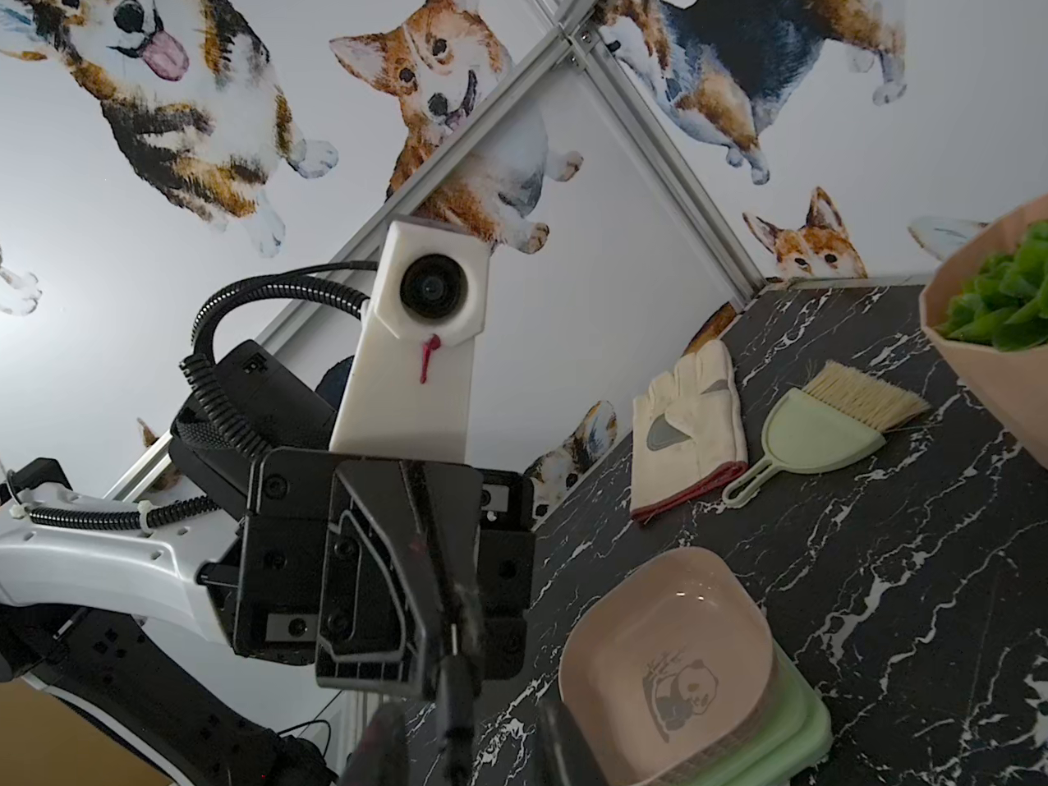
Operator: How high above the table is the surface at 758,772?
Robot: Its height is 2.2 cm.
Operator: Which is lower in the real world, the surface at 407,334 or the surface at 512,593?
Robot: The surface at 512,593 is lower.
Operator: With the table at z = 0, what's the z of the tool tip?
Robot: I'd estimate 28.2 cm.
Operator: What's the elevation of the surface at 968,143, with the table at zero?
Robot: It's 10.2 cm up.
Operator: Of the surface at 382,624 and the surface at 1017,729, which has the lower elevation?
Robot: The surface at 1017,729 is lower.
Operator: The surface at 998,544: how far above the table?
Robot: It's 0.0 cm up.
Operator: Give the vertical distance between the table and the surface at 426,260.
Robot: It's 33.9 cm up.
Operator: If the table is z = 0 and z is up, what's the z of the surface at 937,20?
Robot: It's 19.8 cm up.
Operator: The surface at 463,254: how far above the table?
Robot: It's 33.3 cm up.
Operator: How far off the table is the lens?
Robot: It's 34.1 cm up.
